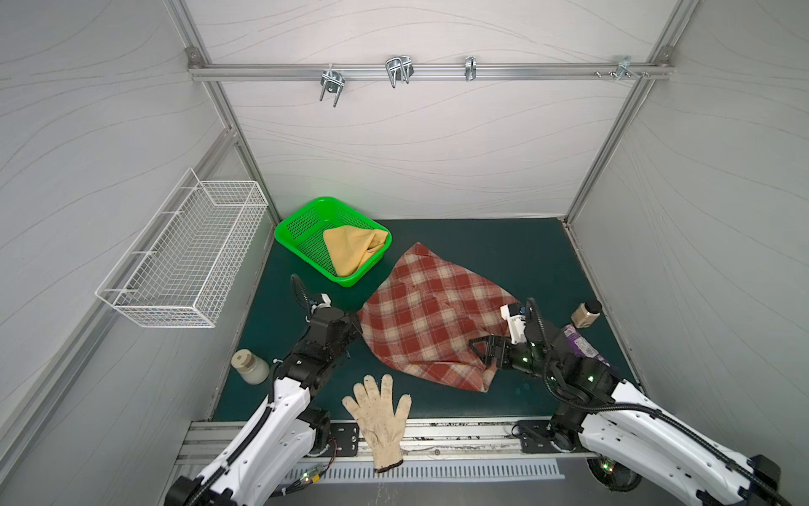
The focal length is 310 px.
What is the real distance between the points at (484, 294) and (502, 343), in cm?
34.3
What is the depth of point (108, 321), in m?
0.540
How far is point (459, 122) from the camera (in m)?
0.954
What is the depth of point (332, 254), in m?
1.081
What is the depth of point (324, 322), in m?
0.611
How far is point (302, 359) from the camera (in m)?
0.597
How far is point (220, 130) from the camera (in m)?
0.921
